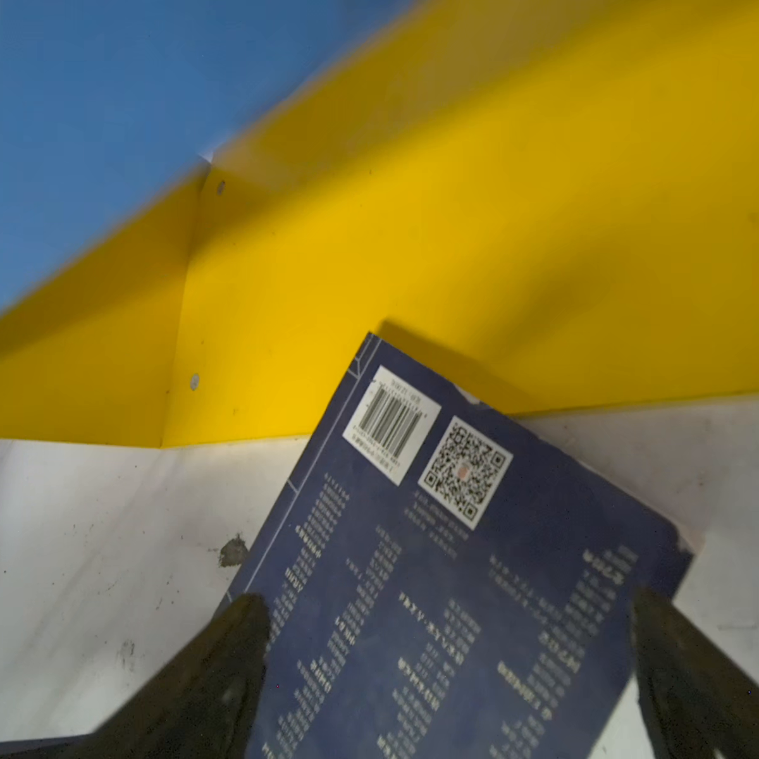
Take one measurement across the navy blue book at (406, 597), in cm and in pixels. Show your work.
Real span ≈ 13.5 cm
Edges: (265, 521), (612, 708)
Apparent span = √((612 − 265)² + (708 − 521)²) = 394 px
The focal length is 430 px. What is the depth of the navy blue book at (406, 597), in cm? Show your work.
Distance from the camera = focal length × real span ÷ apparent span = 430 × 13.5 ÷ 394 = 14.7 cm
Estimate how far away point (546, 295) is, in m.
0.148
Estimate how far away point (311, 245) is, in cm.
22.3
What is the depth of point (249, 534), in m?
0.226
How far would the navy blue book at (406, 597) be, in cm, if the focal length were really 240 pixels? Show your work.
Distance from the camera = focal length × real span ÷ apparent span = 240 × 13.5 ÷ 394 = 8.2 cm
